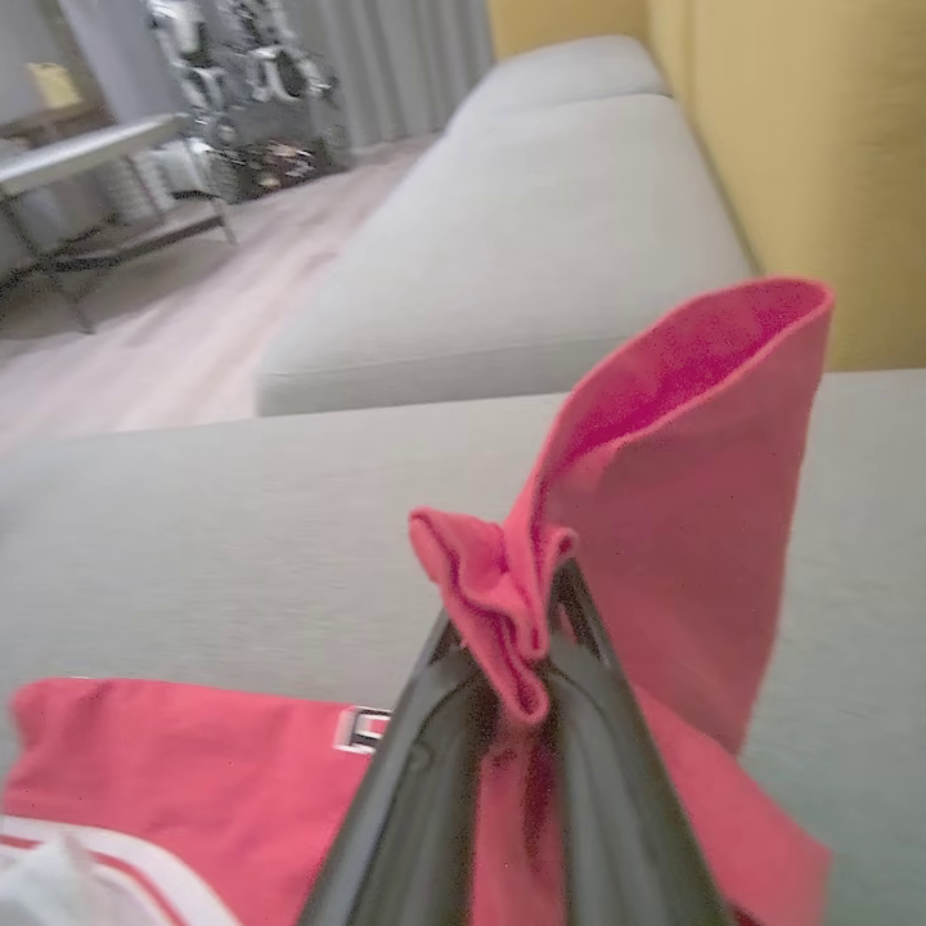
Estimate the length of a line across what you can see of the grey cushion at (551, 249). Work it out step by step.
Actual size: about 56.6 cm
Edge pixels: (282, 329), (720, 200)
Size in the image = sqrt((720 - 282)^2 + (329 - 200)^2) = 457 px
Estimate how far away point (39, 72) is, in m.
2.48
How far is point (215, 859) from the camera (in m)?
0.23
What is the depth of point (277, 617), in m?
0.33
